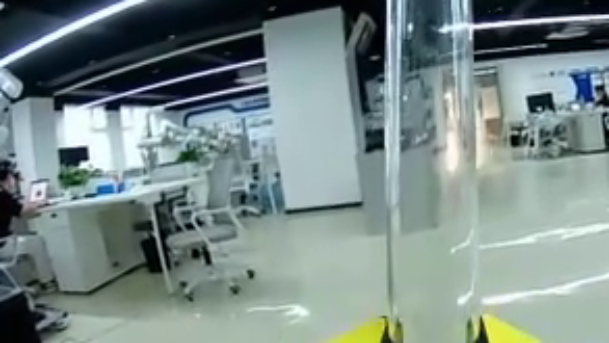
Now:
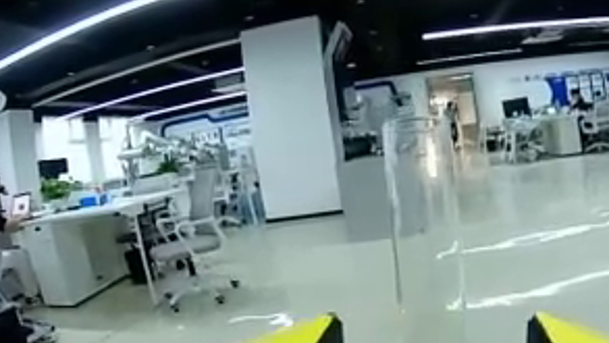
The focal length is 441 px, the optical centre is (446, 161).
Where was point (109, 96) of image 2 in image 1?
[131, 85]
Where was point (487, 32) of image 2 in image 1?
[511, 26]
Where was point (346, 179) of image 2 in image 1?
[366, 171]
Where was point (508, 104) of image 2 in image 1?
[532, 100]
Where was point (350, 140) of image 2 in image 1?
[371, 132]
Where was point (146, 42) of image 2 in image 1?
[168, 32]
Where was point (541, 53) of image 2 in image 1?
[566, 48]
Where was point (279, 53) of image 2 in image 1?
[301, 43]
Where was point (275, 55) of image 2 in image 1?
[297, 45]
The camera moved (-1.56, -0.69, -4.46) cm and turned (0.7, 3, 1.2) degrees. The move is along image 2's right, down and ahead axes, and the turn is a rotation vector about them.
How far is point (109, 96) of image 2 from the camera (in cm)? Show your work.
Match in image 1: (131, 85)
Lens distortion: too large to triangulate
Depth by eye ≈ 484.2 cm
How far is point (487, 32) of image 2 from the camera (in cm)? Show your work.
Match in image 1: (511, 26)
Lens distortion: too large to triangulate
Depth by eye ≈ 521.3 cm
